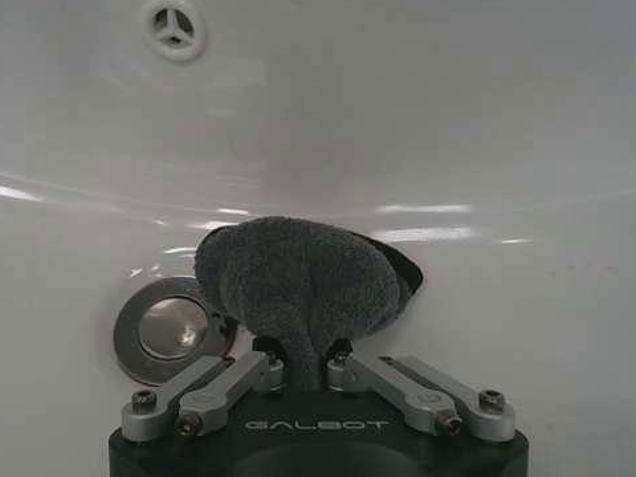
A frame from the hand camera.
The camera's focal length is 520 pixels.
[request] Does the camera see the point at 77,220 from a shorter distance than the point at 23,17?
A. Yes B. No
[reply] B
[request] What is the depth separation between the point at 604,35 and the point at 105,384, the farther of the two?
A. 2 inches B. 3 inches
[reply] A
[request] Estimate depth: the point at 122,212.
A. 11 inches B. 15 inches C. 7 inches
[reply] A
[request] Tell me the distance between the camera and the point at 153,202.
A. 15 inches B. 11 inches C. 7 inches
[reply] B
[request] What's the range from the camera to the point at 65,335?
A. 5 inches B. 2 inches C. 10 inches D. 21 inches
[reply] C
